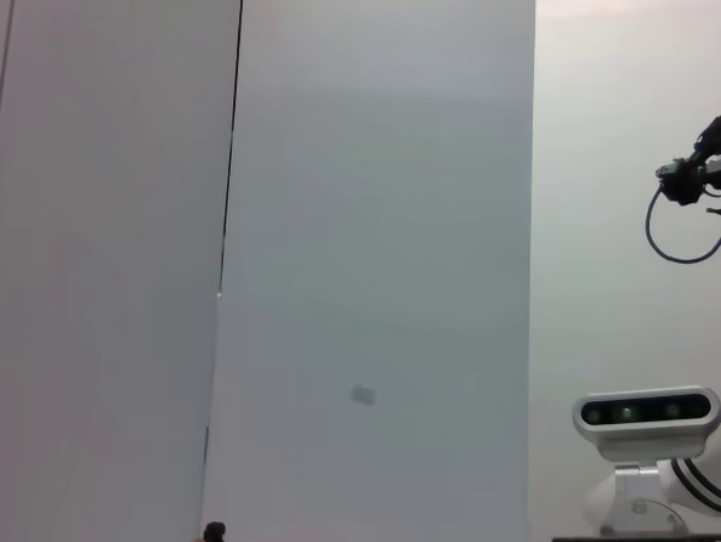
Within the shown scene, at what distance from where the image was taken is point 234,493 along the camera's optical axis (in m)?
0.95

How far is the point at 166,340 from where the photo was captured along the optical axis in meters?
0.86

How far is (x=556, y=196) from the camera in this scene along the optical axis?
8.329 feet

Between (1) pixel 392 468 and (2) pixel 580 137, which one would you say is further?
(2) pixel 580 137

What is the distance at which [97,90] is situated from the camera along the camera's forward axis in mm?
707

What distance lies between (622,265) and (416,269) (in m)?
1.74

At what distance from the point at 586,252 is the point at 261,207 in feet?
5.76

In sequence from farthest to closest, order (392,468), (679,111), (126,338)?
(679,111), (392,468), (126,338)

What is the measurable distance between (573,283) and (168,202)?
75.36 inches

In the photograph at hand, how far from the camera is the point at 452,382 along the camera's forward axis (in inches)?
35.99

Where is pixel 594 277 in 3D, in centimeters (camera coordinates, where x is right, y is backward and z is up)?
(78.3, -250.3, -2.2)

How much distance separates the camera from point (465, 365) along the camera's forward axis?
2.999ft

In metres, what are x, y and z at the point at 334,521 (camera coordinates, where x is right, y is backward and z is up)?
(-0.032, -0.917, -0.310)

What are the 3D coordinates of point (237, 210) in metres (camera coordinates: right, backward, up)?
(-0.168, -1.005, 0.082)

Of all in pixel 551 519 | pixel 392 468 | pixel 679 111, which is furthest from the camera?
pixel 551 519

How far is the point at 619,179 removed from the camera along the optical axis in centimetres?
249.0

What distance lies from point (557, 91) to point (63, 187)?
1907mm

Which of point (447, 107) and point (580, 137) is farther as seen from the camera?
point (580, 137)

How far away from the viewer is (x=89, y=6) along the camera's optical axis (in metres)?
0.69

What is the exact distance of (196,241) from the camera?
0.93 meters

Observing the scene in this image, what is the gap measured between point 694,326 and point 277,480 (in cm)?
190.8

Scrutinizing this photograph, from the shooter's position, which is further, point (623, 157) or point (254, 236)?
point (623, 157)

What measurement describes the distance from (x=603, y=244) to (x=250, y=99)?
1.77 m
